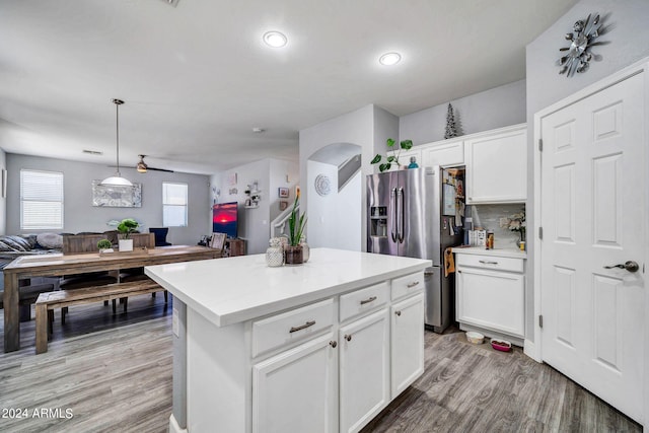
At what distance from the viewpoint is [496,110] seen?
3.12 m

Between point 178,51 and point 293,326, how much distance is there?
8.46 feet

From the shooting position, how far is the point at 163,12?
1938 mm

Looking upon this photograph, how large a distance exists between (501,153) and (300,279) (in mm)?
2507

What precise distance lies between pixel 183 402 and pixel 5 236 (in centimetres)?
669

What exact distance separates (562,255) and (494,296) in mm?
757

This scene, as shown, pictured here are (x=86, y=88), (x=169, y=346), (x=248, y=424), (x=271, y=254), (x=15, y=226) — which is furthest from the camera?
(x=15, y=226)

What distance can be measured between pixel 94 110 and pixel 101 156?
3.55 m

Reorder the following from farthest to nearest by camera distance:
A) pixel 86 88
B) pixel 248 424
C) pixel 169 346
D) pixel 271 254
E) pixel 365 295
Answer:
1. pixel 86 88
2. pixel 169 346
3. pixel 271 254
4. pixel 365 295
5. pixel 248 424

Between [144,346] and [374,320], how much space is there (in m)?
2.37

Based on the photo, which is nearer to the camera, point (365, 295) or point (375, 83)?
point (365, 295)

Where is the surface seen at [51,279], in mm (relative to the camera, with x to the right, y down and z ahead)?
(-4368, 1005, 4363)

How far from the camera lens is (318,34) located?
7.21 ft

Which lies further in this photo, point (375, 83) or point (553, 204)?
point (375, 83)

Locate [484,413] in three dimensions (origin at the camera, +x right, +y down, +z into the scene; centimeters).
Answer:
(97, 119, 165)

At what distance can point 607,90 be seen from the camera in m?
1.71

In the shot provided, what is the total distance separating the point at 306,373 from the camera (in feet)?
3.62

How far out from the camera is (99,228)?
7.45 m

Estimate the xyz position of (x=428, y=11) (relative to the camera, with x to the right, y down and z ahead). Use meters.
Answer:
(0.74, -1.46, 1.95)

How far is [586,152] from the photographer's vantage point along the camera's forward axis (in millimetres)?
1860

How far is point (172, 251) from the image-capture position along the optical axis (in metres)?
3.73

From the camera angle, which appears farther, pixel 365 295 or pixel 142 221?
pixel 142 221

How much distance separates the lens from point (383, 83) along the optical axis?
3020 mm
